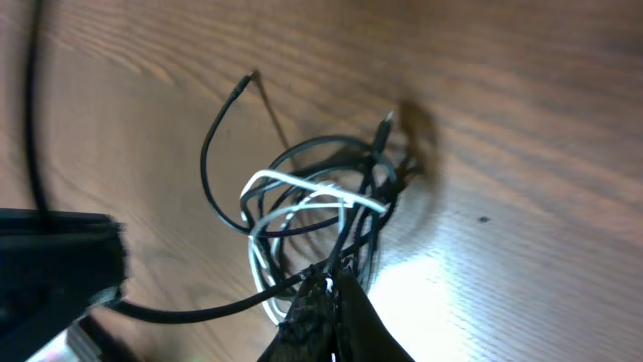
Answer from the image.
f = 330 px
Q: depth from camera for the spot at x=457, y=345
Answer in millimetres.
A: About 217 millimetres.
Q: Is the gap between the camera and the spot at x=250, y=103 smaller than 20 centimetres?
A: No.
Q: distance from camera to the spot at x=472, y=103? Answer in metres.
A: Roughly 0.197 metres from the viewpoint.
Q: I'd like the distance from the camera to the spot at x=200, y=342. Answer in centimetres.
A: The camera is 36.3 centimetres from the spot at x=200, y=342.
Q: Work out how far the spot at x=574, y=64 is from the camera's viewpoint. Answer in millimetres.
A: Close to 170 millimetres.
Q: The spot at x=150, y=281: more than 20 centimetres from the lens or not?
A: Yes.
